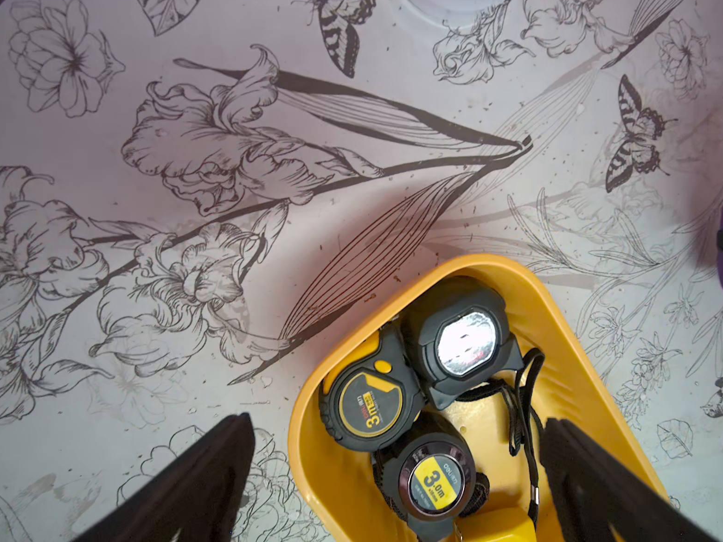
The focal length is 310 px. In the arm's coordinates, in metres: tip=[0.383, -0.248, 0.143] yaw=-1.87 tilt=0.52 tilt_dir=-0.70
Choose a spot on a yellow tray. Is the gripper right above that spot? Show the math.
Yellow tray: pixel (332, 471)
Where the gripper would land: (367, 348)
Gap right in the image ≈ -0.021 m
Gap up in the image ≈ -0.064 m
Image right, in the arm's axes = (cos(yaw), sin(yaw)) = (cos(-1.87), sin(-1.87)) = (-0.295, -0.956)
Image up, in the arm's axes = (-sin(yaw), cos(yaw)) = (0.956, -0.295)
Move = gap right · image right + gap up · image up = -0.021 · (-0.295, -0.956) + (-0.064) · (0.956, -0.295) = (-0.055, 0.039) m
New position = tip + move = (0.383, -0.248) + (-0.055, 0.039) = (0.328, -0.209) m
Length of the move = √((-0.055)² + 0.039²) = 0.067 m
Lined up (within 0.02 m)? 0.067 ≥ 0.02, so no
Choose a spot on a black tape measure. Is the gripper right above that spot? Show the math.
Black tape measure: pixel (372, 401)
Where the gripper would land: (367, 348)
Gap right in the image ≈ 0.003 m
Gap up in the image ≈ -0.029 m
Image right, in the arm's axes = (cos(yaw), sin(yaw)) = (cos(-1.87), sin(-1.87)) = (-0.295, -0.956)
Image up, in the arm's axes = (-sin(yaw), cos(yaw)) = (0.956, -0.295)
Move = gap right · image right + gap up · image up = 0.003 · (-0.295, -0.956) + (-0.029) · (0.956, -0.295) = (-0.029, 0.006) m
New position = tip + move = (0.383, -0.248) + (-0.029, 0.006) = (0.354, -0.242) m
Length of the move = √((-0.029)² + 0.006²) = 0.030 m
Lined up (within 0.02 m)? 0.030 ≥ 0.02, so no
